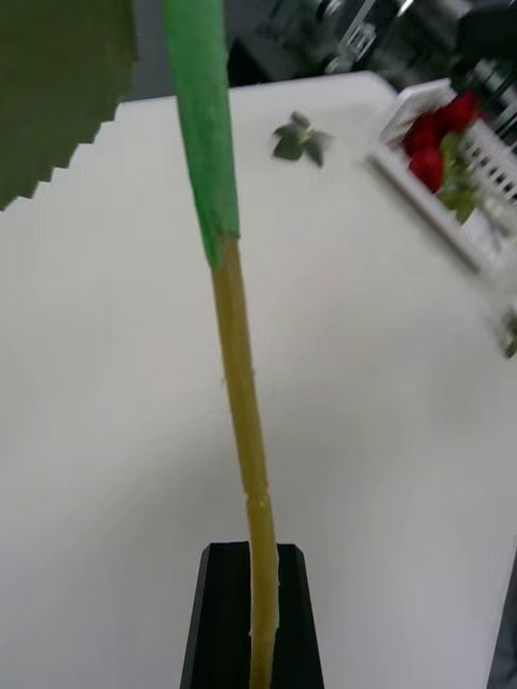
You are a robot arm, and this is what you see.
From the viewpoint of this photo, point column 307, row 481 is 15.7 in away.
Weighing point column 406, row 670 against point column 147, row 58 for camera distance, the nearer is point column 406, row 670.
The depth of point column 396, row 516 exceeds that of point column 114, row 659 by 6.3 in.
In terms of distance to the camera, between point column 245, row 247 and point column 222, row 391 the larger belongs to point column 245, row 247.
